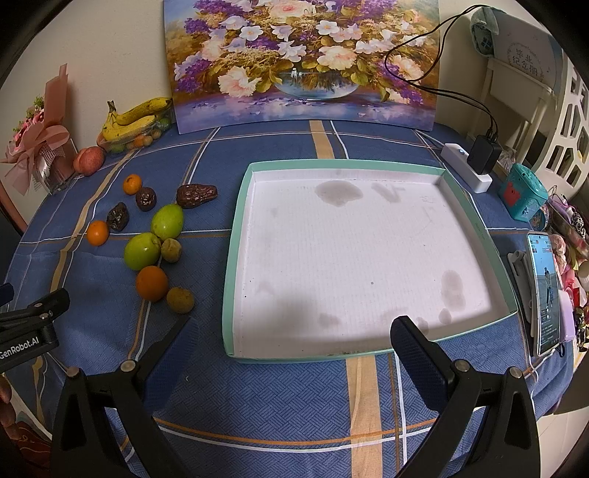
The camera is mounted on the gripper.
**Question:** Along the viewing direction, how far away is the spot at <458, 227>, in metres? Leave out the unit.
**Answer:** 0.239

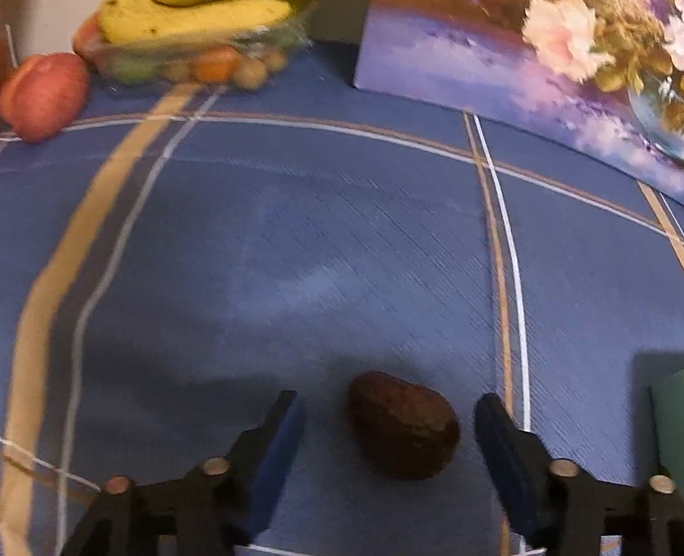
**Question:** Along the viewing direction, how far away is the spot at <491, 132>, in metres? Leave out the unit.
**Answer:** 0.236

